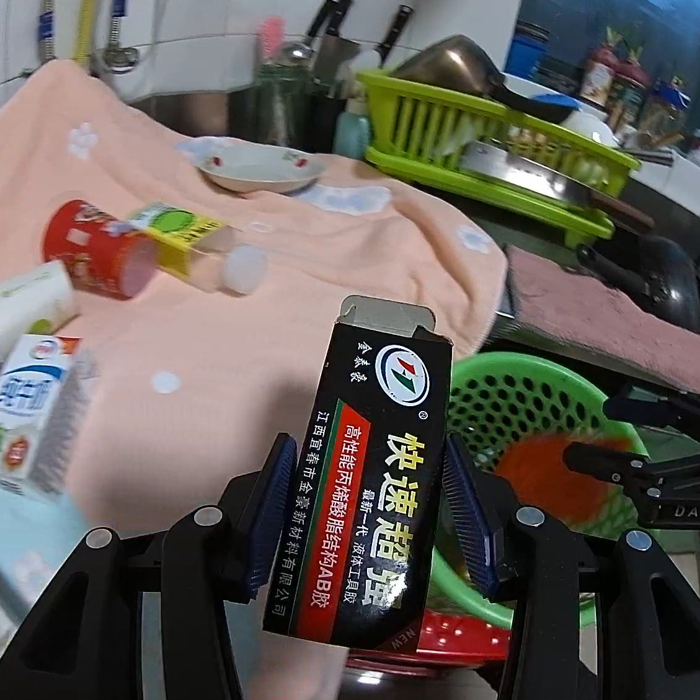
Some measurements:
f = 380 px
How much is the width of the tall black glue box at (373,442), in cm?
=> 4.3 cm.
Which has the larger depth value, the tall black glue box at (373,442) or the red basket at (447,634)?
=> The red basket.
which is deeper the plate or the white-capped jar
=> The plate.
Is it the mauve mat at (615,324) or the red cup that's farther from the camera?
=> The mauve mat.
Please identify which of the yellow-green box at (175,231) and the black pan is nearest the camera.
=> The yellow-green box.
